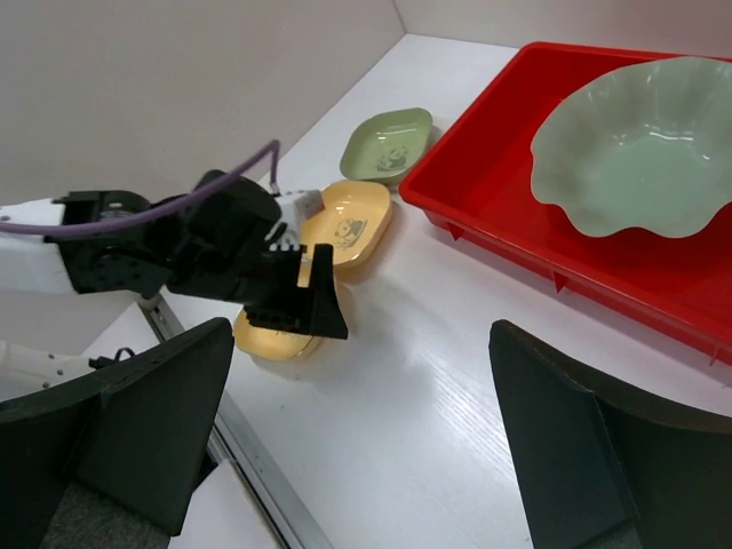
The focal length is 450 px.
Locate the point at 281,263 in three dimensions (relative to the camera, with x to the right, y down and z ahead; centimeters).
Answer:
(-9.6, -0.8, 45.6)

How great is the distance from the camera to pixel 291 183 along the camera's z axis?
0.796m

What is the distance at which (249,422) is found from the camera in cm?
55.7

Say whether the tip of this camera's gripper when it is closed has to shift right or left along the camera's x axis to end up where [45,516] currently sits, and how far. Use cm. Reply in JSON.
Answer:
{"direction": "left", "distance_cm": 4.5}

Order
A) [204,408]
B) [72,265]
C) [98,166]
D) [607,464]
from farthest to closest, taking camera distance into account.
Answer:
[98,166]
[72,265]
[204,408]
[607,464]

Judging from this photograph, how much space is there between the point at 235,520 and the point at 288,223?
0.333 m

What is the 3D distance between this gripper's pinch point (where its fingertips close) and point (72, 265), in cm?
28.6

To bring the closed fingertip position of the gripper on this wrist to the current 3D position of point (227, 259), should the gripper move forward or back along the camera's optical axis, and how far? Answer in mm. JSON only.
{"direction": "forward", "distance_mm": 232}

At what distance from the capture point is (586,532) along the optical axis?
81 mm

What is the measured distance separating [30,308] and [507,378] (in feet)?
2.640

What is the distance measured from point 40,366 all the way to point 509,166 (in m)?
0.587

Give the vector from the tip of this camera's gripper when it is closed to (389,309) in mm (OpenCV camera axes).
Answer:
(22, 28, 411)

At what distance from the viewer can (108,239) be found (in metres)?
0.326

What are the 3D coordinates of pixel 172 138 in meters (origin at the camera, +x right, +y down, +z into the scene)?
(-0.330, -0.214, 0.721)

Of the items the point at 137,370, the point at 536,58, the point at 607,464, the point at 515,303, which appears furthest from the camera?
the point at 536,58

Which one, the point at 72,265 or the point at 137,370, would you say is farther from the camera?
the point at 72,265

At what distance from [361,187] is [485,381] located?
34.2 cm

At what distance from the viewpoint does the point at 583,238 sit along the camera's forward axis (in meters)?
0.496

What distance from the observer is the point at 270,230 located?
38.5 cm

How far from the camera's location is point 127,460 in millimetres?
88

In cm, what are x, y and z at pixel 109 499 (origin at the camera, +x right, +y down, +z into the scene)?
(-4.9, 4.2, 8.2)

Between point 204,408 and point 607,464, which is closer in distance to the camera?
point 607,464

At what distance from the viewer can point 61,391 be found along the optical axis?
0.279ft

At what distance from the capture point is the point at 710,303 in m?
0.406

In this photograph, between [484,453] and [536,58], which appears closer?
[484,453]

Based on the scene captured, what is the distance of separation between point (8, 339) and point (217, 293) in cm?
52.4

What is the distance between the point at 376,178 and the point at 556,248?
27.8 cm
